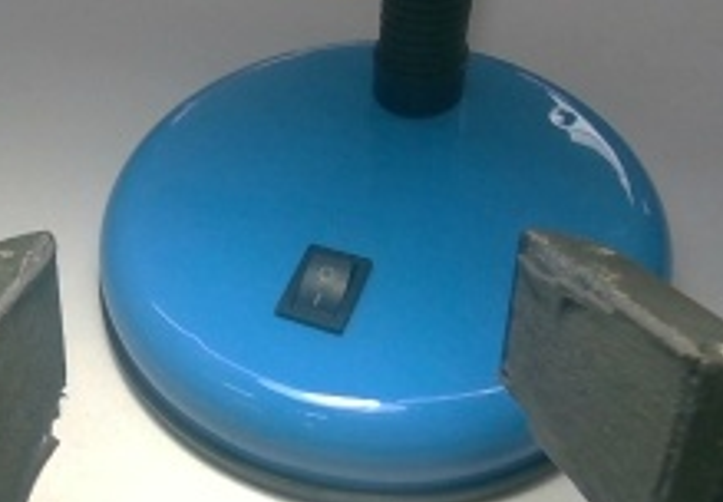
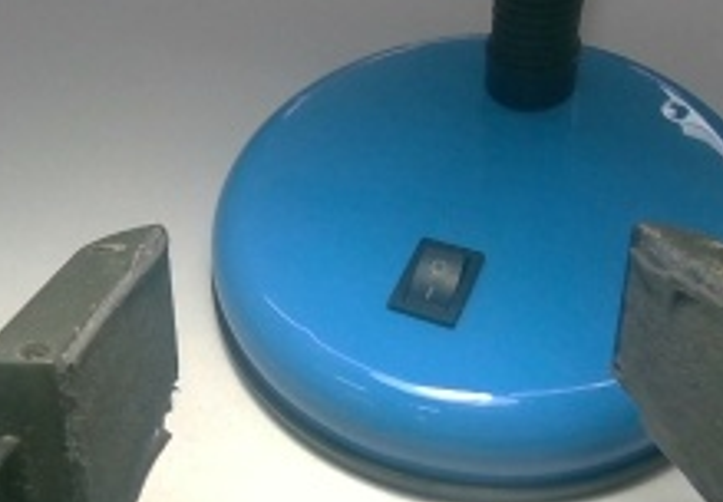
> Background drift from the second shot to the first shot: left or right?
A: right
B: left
B
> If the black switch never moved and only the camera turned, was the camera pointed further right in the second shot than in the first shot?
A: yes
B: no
B
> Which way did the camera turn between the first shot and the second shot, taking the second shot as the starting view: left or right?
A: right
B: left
A
